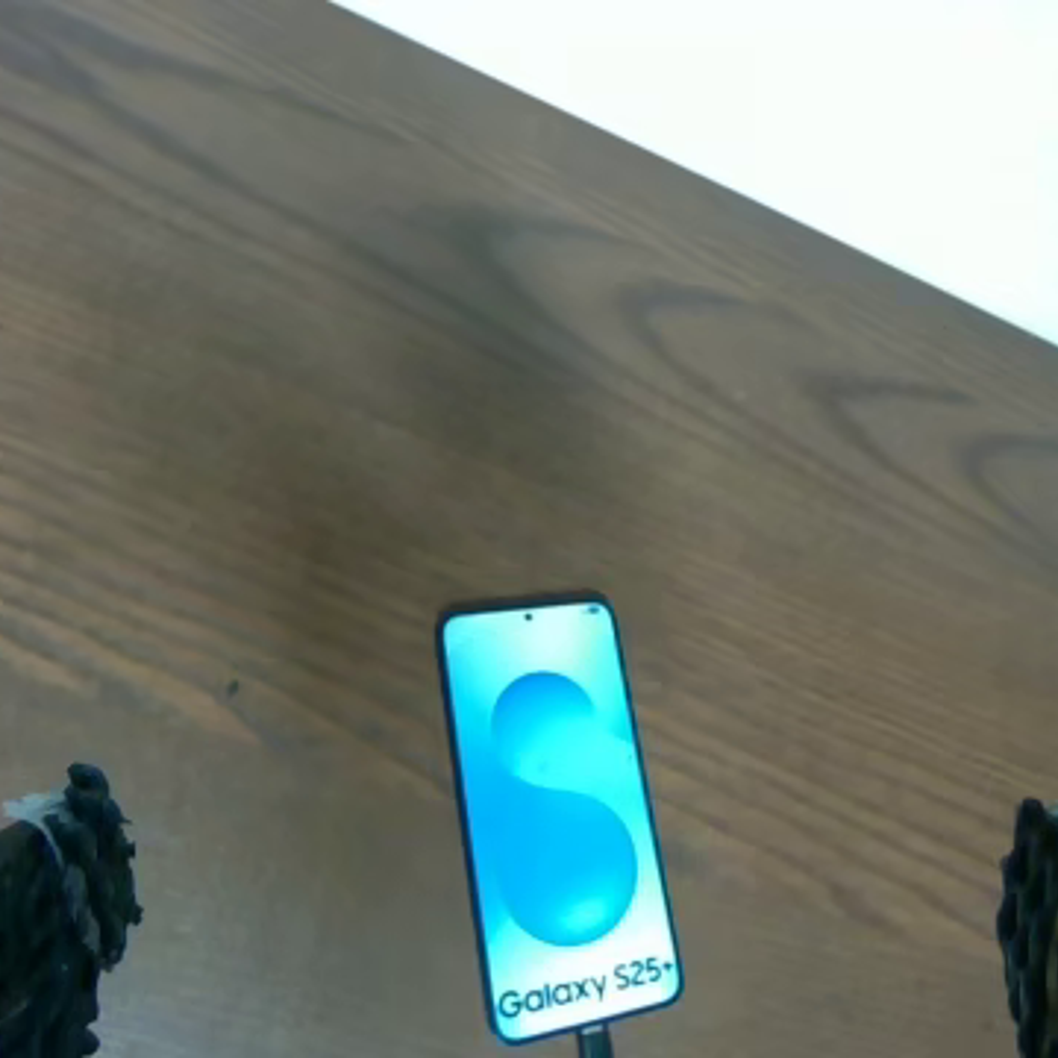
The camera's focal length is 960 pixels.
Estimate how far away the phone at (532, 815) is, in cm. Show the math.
Physical size ≈ 7.4 cm
Opposite edges: (463, 827), (648, 796)
Size in pixels = √((648 - 463)² + (827 - 796)²) = 188 px
Distance = focal length · physical size / size in pixels = 960 · 7.4 / 188 = 37.8 cm
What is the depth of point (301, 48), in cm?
45.9
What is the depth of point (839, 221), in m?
0.525
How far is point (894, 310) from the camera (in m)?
0.532
